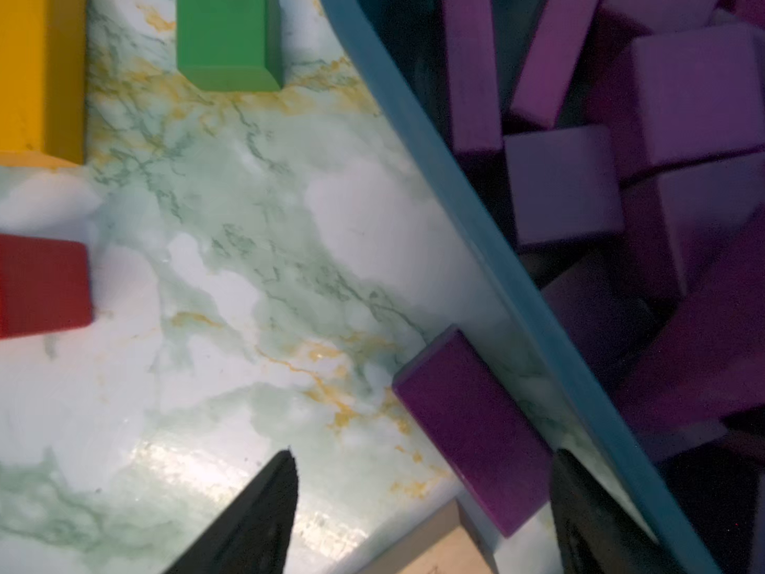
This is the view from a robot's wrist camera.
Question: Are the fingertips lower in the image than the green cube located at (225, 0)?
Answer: yes

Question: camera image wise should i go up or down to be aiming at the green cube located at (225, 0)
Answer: up

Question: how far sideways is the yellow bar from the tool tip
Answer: left: 12.6 centimetres

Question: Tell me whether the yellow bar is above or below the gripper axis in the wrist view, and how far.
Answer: up: 8.1 centimetres

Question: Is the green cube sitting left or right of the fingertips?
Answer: left

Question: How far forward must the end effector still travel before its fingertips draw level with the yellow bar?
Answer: 5.6 centimetres

